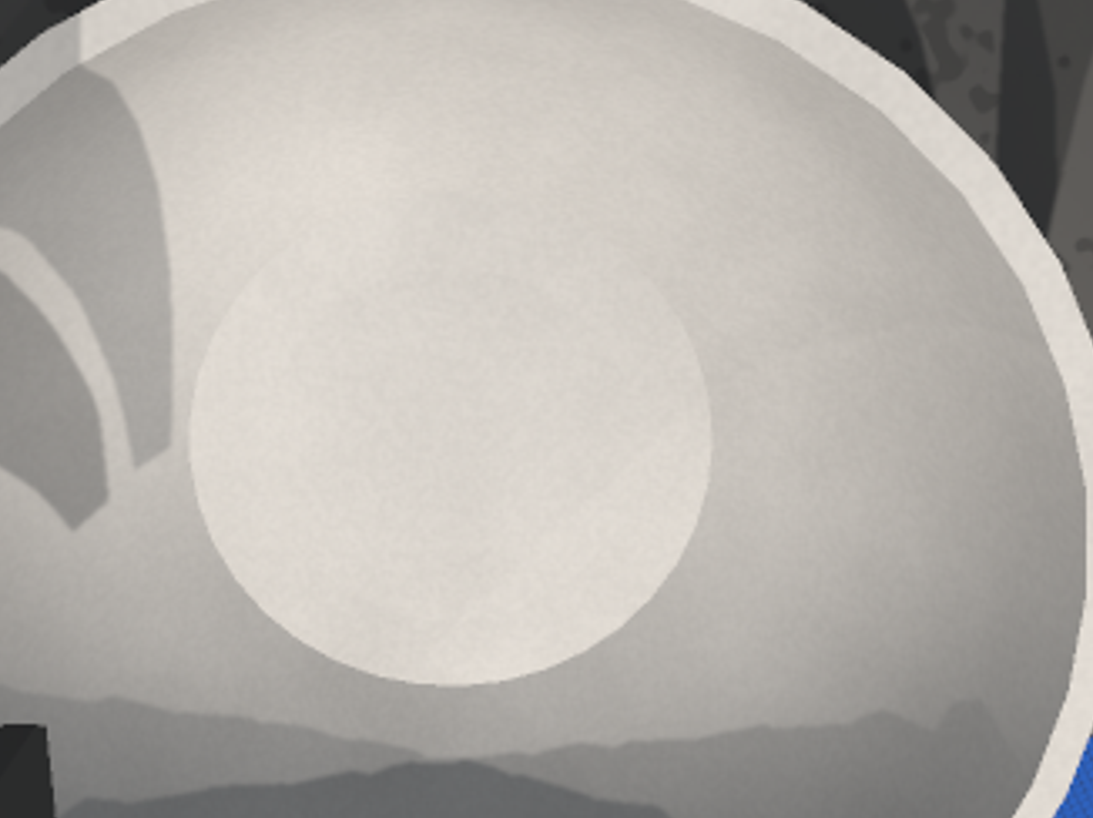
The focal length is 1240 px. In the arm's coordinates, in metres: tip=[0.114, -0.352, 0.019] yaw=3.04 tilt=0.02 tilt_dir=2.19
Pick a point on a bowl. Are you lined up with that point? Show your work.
Bowl: pixel (457, 521)
Spot straight below the gripper: (571, 563)
Offset right in the picture ~ -0.013 m
Offset up in the picture ~ 0.006 m
Picture right, in the arm's axes = (cos(yaw), sin(yaw)) = (cos(3.04), sin(3.04)) = (-0.995, 0.101)
Picture up, in the arm's axes = (-sin(yaw), cos(yaw)) = (-0.101, -0.995)
Move = offset right * picture right + offset up * picture up = -0.013 * (-0.995, 0.101) + 0.006 * (-0.101, -0.995) = (0.012, -0.007) m
Goal = tip + move = (0.114, -0.352) + (0.012, -0.007) = (0.126, -0.359) m
Length of the move = sqrt(0.012**2 + (-0.007)**2) = 0.014 m
Lined up (within 0.02 m)? 0.014 < 0.02, so yes
